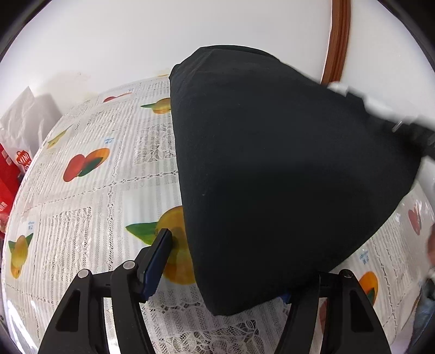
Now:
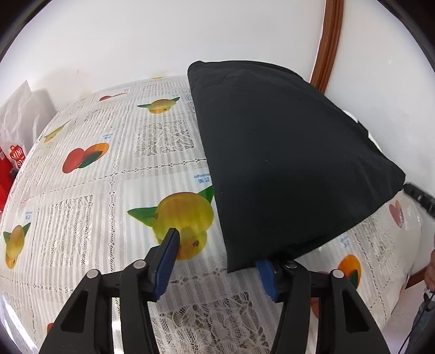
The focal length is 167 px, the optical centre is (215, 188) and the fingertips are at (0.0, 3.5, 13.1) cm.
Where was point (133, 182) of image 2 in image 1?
[133, 193]
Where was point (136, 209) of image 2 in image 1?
[134, 224]
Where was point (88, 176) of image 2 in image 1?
[87, 185]
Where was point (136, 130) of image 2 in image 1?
[138, 133]
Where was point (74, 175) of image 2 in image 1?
[74, 184]
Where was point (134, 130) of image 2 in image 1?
[137, 133]
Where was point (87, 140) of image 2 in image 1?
[88, 145]
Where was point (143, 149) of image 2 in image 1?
[145, 155]
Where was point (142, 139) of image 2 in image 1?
[144, 143]
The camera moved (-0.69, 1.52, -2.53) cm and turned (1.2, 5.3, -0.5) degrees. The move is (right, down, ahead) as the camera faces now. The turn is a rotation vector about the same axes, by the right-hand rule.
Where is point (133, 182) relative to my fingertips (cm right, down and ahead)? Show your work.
Match in image 1: (133, 193)
Lens distortion: small
Corrected for the turn = (133, 193) rotated by (-1.2, -5.3, 0.5) degrees = (113, 196)
Parallax in x = 113 − 133 = -20 px
Pixels from centre = 113 − 215 = -102 px
Depth = (focal length × move right − pixels from centre × move ahead) ÷ parallax = (167 × (-0.69) − (-102) × (-2.53)) ÷ (-20) = (-115.23 − 258.06) ÷ (-20) = -373.29 ÷ (-20) = 18.7 cm
Right of the camera ≈ -10.0 cm
Down from the camera ≈ -0.7 cm
Offset = (right, down, depth) − fingertips = (-10.0, -0.7, 18.7) − (0.0, 3.5, 13.1) = (-10.0, -4.2, 5.6) cm
If I closed now, would that point be between the fingertips? no
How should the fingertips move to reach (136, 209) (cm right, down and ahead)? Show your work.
Match in image 1: (134, 224)
Lens distortion: significant, but it mostly cancels in the depth
Corrected for the turn = (134, 224) rotated by (-1.2, -5.3, 0.5) degrees = (113, 229)
Parallax in x = 113 − 136 = -23 px
Pixels from centre = 113 − 215 = -102 px
Depth = (focal length × move right − pixels from centre × move ahead) ÷ parallax = (167 × (-0.69) − (-102) × (-2.53)) ÷ (-23) = (-115.23 − 258.06) ÷ (-23) = -373.29 ÷ (-23) = 16.2 cm
Right of the camera ≈ -8.4 cm
Down from the camera ≈ 2.2 cm
Offset = (right, down, depth) − fingertips = (-8.4, 2.2, 16.2) − (0.0, 3.5, 13.1) = (-8.4, -1.3, 3.1) cm
If I closed now, would that point be between the fingertips? no
